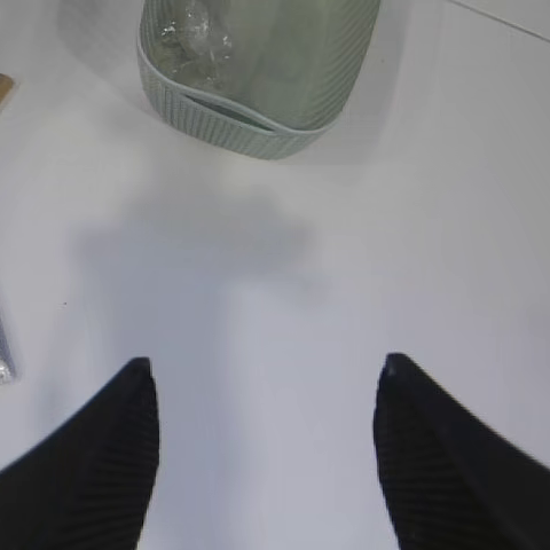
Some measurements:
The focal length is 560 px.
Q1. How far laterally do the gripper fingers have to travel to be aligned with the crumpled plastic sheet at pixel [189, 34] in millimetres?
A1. Left by 50 millimeters

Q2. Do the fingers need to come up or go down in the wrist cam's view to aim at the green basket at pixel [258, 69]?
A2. Up

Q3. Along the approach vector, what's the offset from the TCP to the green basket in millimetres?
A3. 389 millimeters

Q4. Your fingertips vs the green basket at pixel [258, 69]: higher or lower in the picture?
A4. Lower

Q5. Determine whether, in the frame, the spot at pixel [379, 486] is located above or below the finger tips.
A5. Below

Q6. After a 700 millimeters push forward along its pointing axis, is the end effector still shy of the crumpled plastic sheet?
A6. No

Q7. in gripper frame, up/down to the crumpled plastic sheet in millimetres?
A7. Up by 47 millimeters

